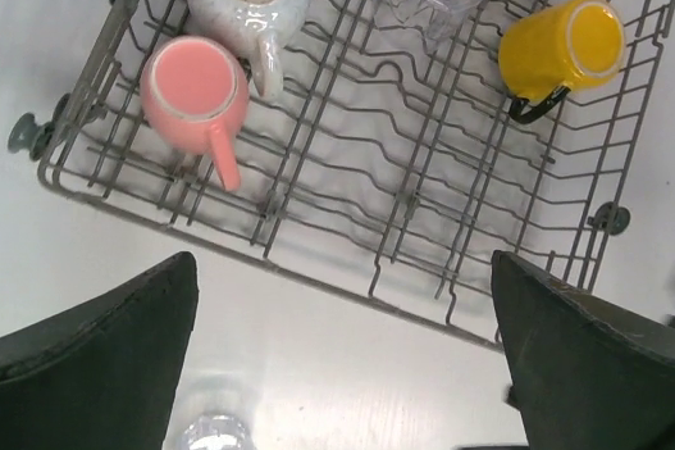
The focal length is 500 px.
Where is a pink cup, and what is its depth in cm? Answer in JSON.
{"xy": [195, 85], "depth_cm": 33.0}
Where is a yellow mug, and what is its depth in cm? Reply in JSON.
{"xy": [568, 48], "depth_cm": 43.8}
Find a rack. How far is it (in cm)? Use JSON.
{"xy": [391, 172], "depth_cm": 48.8}
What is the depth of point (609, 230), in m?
0.450
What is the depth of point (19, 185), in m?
0.399
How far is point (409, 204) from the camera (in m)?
0.488
